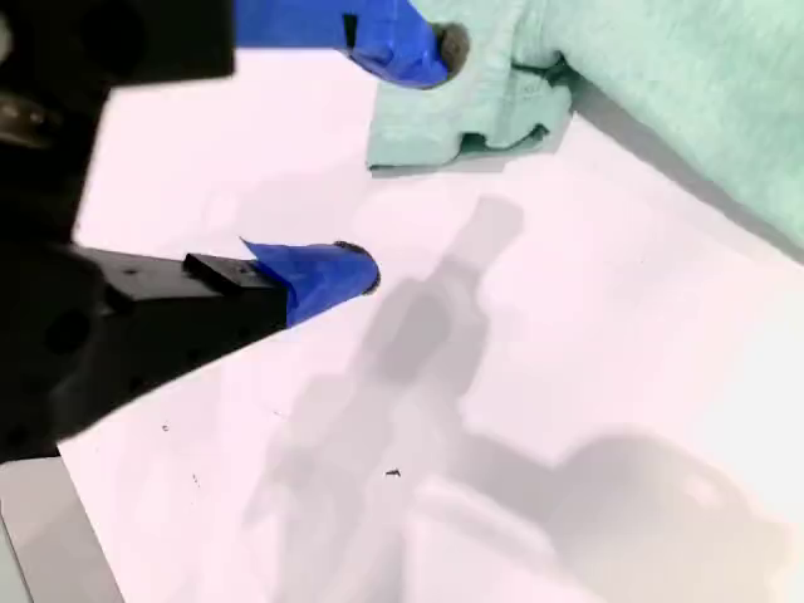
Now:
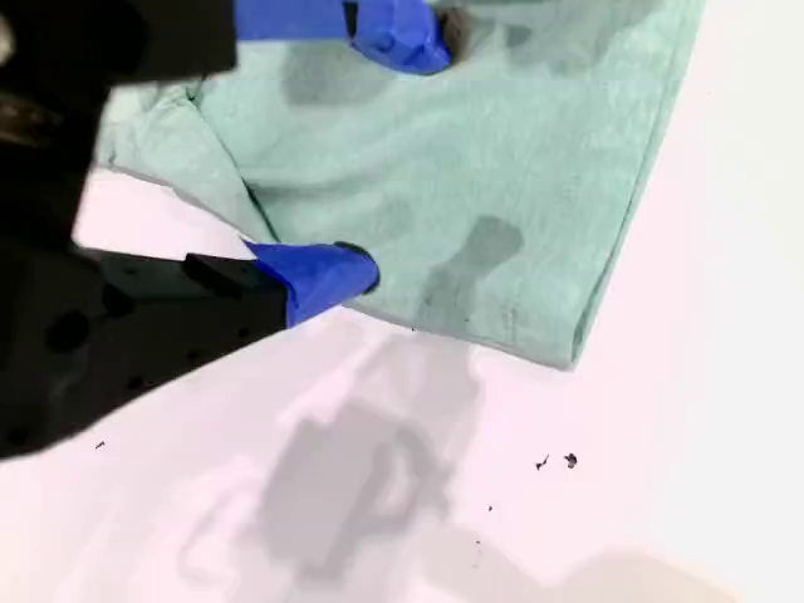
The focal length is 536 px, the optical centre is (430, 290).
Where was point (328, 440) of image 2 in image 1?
out of view
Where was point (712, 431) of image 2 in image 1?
out of view
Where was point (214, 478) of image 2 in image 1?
[628, 551]
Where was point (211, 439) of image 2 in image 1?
[625, 491]
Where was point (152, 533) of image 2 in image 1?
[508, 569]
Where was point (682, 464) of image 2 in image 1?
out of view
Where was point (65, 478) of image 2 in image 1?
[368, 432]
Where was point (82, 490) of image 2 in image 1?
[393, 459]
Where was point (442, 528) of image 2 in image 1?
out of view
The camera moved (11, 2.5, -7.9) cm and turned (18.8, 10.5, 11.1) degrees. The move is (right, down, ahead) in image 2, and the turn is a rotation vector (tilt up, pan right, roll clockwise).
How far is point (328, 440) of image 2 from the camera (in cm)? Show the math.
In image 1: out of view, so can't triangulate
Depth by eye ≈ 16.6 cm
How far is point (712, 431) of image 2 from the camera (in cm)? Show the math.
In image 1: out of view, so can't triangulate
Depth by eye ≈ 11.9 cm
